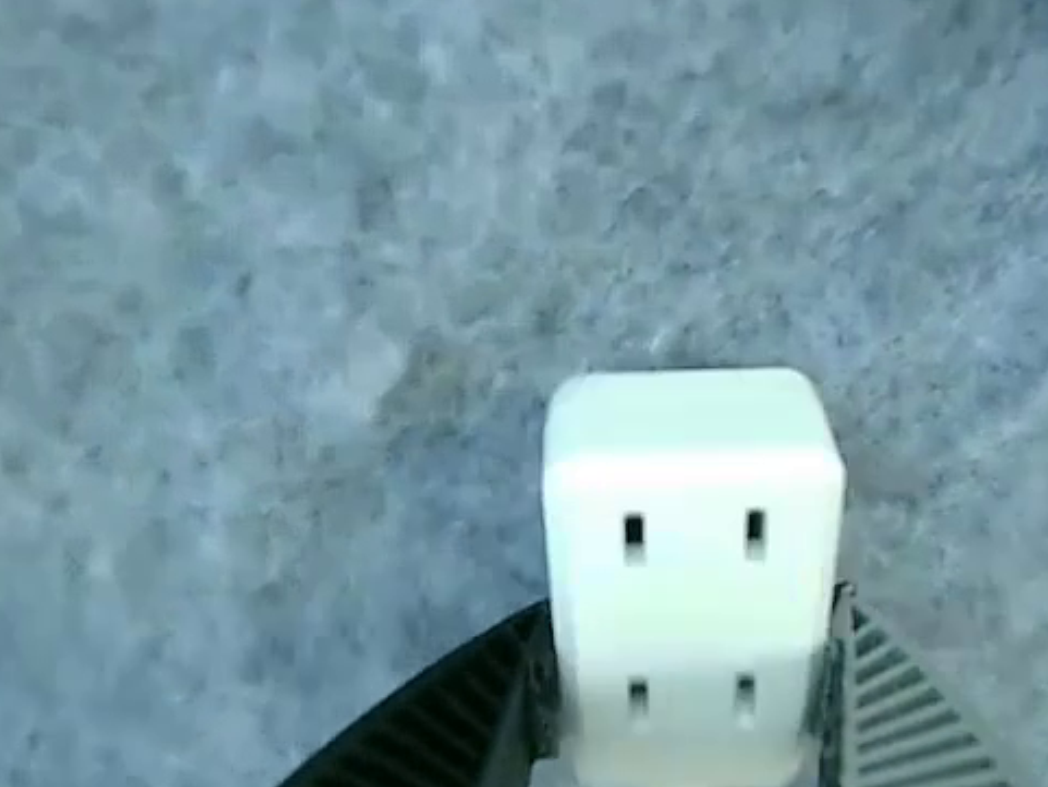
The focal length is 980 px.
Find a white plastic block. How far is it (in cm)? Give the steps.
Location: (693, 485)
Edges: (552, 588), (833, 581)
Size in the image = √((833 − 552)² + (588 − 581)²) = 281 px
Actual size ≈ 3.3 cm
Depth = focal length × actual size / size in the image = 980 × 3.3 / 281 = 11.5 cm
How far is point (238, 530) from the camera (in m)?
0.120
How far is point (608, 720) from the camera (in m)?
0.125
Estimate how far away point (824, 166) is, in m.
0.107
